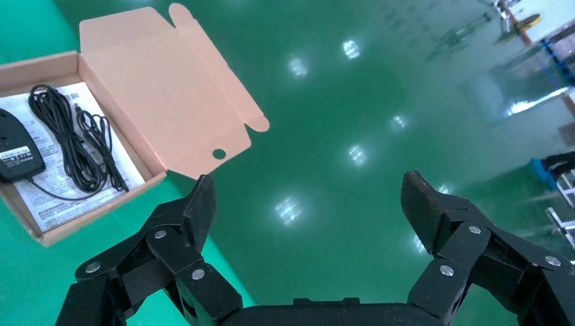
### What's the as-the-crow-flies distance from the box @ x=41, y=64 to point x=362, y=97? I need it in inches.
About 29.1 inches.

### Which object has the greater depth, point x=161, y=308 or point x=98, y=30?
Looks like point x=98, y=30.

### Where along the depth axis is point x=318, y=20, counting from the camera? I need it in inches.
34.9 inches from the camera.

